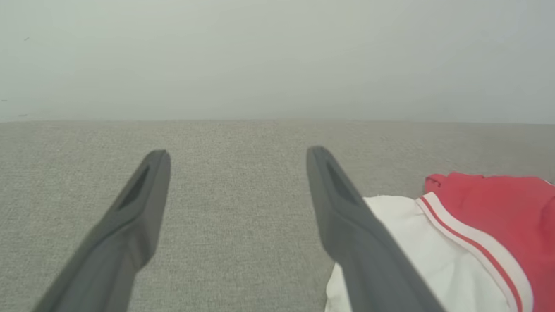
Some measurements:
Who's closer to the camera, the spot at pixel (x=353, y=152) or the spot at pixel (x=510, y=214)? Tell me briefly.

That's the spot at pixel (x=510, y=214).

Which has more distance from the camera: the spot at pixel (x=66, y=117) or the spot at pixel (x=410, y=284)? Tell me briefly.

That would be the spot at pixel (x=66, y=117).

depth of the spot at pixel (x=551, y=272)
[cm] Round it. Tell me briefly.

I'd estimate 21 cm.

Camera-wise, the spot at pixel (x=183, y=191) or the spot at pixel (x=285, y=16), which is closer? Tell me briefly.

The spot at pixel (x=183, y=191) is the nearer one.

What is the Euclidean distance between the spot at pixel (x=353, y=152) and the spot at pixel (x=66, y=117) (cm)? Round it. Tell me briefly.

Close to 50 cm.

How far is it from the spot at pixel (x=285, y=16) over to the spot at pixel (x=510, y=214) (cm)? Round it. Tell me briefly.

~44 cm

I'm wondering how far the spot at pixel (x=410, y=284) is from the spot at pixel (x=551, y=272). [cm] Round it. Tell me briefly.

About 21 cm apart.

